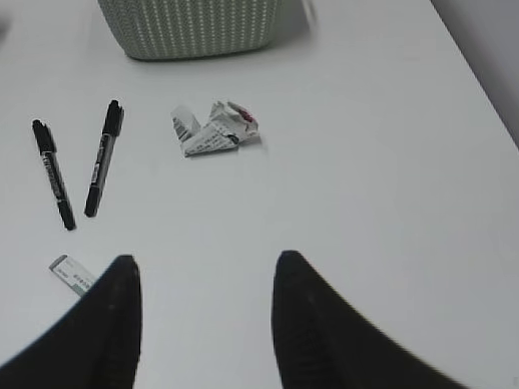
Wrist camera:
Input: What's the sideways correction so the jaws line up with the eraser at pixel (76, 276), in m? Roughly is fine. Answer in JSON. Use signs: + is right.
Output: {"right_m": -0.09}
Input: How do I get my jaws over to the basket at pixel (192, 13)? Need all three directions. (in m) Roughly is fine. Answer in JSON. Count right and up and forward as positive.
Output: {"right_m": -0.01, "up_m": 0.03, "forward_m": 0.41}
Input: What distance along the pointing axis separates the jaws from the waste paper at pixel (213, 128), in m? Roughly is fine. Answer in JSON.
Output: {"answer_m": 0.32}
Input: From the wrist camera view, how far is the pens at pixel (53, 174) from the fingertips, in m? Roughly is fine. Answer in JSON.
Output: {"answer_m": 0.34}
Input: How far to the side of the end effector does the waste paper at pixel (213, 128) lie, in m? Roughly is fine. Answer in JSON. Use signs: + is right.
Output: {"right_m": 0.01}
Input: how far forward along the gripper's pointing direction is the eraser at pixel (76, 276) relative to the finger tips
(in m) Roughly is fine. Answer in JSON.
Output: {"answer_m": 0.21}
